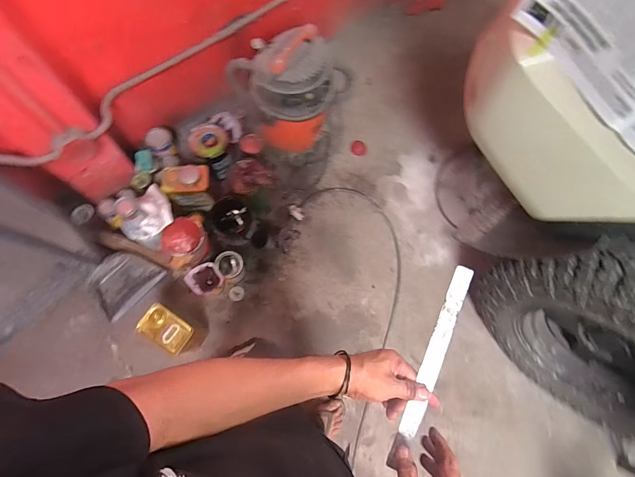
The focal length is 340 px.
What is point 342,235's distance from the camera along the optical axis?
1474mm

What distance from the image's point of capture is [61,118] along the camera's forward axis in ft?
3.064

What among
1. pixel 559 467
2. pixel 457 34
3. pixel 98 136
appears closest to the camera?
pixel 98 136

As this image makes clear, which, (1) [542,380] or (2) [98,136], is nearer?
(2) [98,136]

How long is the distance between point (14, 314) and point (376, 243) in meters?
1.425

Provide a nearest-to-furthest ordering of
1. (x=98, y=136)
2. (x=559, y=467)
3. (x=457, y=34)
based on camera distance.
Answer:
(x=98, y=136) → (x=559, y=467) → (x=457, y=34)

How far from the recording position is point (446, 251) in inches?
59.62

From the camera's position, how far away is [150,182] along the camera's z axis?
134.1 centimetres

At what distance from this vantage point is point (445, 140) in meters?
1.612

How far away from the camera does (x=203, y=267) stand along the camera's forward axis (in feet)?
4.092

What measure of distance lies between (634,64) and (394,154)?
1.075 meters

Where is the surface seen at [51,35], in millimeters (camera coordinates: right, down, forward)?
(-686, -523, 868)

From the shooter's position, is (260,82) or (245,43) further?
(245,43)

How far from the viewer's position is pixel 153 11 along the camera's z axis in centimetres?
102.6

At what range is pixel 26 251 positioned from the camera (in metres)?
1.192

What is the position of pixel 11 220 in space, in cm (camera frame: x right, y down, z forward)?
(-101.6, -6.0, 111.5)

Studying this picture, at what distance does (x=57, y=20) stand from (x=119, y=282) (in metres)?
0.897

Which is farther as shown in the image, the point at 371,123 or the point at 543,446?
the point at 371,123

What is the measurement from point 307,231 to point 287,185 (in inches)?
9.51

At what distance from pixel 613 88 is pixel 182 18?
1.175 m

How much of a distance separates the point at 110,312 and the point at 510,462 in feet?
5.304

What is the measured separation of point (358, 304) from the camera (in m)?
1.410

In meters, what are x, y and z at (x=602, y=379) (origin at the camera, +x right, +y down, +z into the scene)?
(0.933, 0.459, 1.099)
